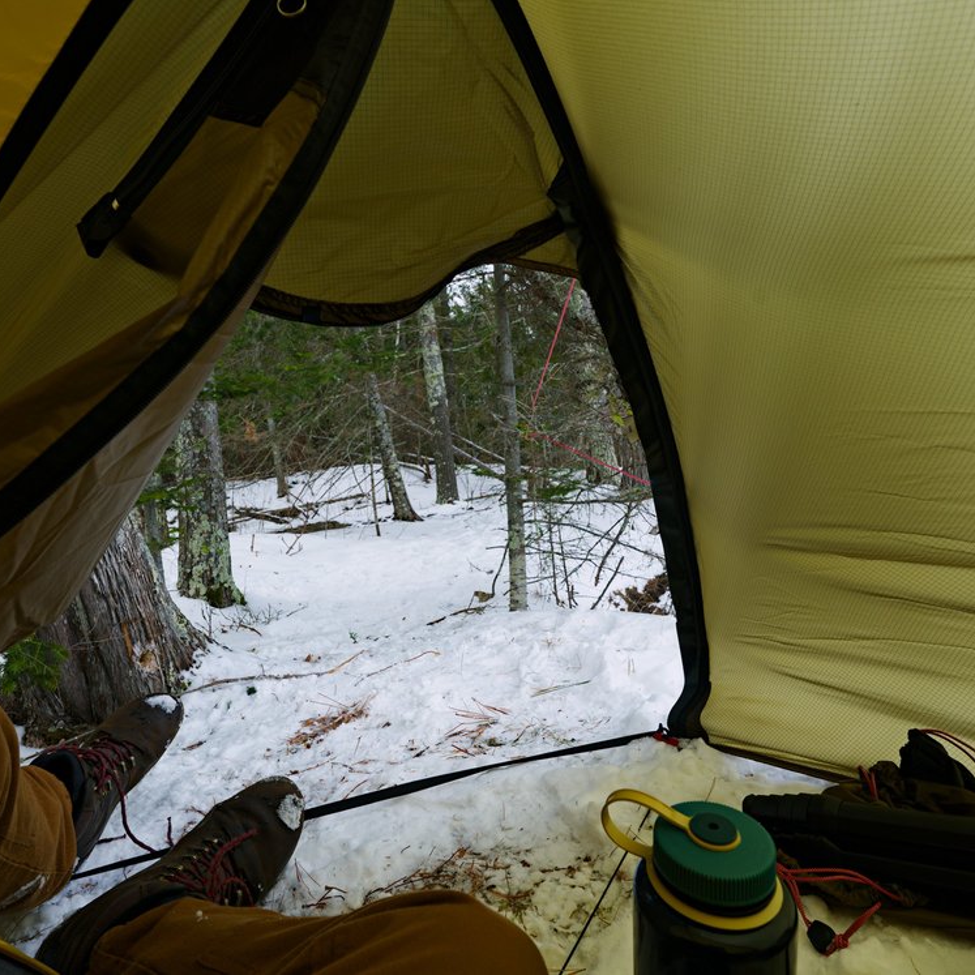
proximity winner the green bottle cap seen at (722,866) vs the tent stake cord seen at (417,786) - The green bottle cap
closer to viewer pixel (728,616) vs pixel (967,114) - Pixel (967,114)
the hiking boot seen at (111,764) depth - 94.0 cm
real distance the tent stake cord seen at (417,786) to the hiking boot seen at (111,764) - 33.8 cm
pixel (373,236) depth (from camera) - 91.8 cm
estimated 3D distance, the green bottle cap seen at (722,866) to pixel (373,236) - 68.8 cm
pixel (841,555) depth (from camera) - 87.1 cm
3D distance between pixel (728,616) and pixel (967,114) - 55.5 cm
